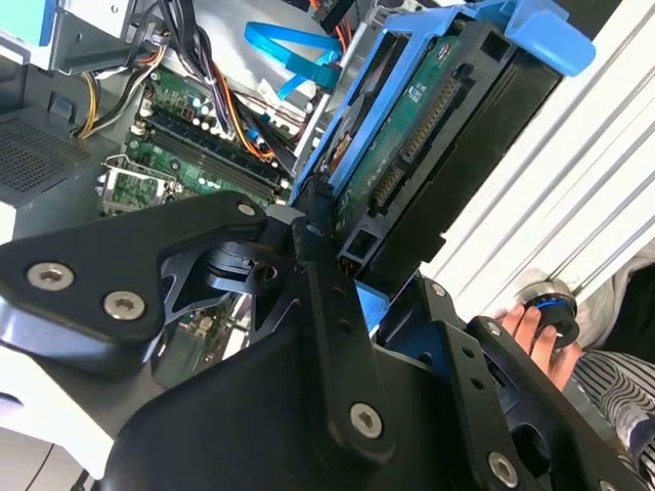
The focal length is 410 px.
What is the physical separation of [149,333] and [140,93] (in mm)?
378

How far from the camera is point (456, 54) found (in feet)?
0.33

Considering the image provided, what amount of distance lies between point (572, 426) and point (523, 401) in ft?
0.04

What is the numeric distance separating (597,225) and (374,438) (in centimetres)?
47.2

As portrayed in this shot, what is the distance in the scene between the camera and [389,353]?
0.09 metres

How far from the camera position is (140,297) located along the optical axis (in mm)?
72

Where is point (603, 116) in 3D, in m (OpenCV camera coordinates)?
(0.264, -0.120, 0.381)

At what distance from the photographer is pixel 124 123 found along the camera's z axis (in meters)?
0.40

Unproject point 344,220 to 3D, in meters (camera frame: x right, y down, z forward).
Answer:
(0.006, -0.007, 0.131)

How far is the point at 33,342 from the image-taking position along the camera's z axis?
0.207 ft

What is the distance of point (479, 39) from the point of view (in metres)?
0.09

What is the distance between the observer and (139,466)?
2.05 inches

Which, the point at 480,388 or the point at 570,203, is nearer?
the point at 480,388

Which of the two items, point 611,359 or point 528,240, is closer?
point 528,240

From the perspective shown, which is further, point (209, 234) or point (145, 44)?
point (145, 44)

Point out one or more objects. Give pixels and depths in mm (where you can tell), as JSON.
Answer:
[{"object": "blue plastic carrier bracket", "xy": [397, 85], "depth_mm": 131}, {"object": "flat blue ribbon cable", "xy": [295, 64]}]

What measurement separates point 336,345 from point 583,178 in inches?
17.04

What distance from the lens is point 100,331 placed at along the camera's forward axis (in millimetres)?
63
